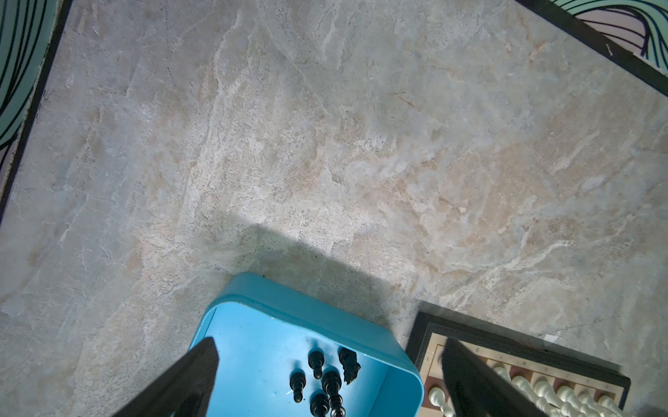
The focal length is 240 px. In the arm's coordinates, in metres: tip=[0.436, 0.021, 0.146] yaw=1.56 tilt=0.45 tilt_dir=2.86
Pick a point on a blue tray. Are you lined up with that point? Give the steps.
Blue tray: pixel (307, 307)
Going straight down, the gripper lands at: (309, 265)
Error right in the picture ≈ -0.004 m
Error up in the picture ≈ -0.028 m
Picture right, in the arm's axes = (cos(yaw), sin(yaw)) = (cos(1.56), sin(1.56)) = (0.011, 1.000)
Picture up, in the arm's axes = (-sin(yaw), cos(yaw)) = (-1.000, 0.011)
Move = error right × picture right + error up × picture up = -0.004 × (0.011, 1.000) + (-0.028) × (-1.000, 0.011) = (0.028, -0.004) m
Goal = tip + move = (0.436, 0.021) + (0.028, -0.004) = (0.464, 0.017) m
Length of the move = √(0.028² + (-0.004)²) = 0.028 m
Lined up (within 0.02 m)? 0.028 ≥ 0.02, so no
